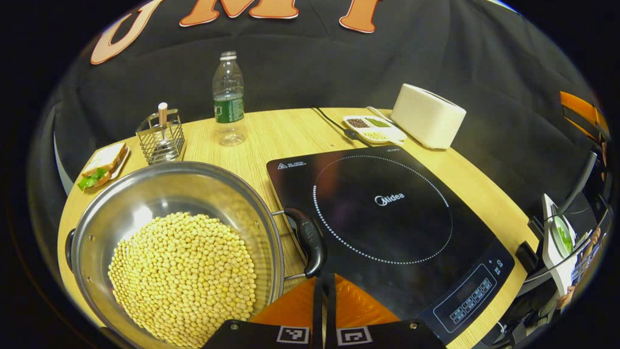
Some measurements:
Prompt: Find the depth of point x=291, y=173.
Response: Measured from the camera, point x=291, y=173 is 9.9 in away.

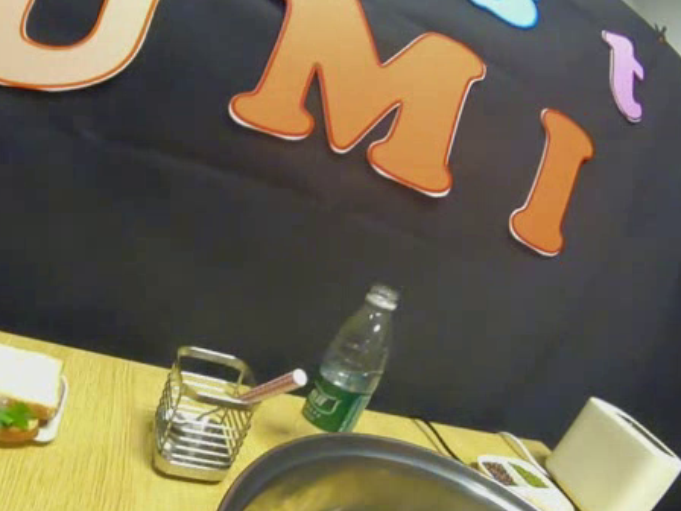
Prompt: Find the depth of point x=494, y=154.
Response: Measured from the camera, point x=494, y=154 is 32.0 in away.

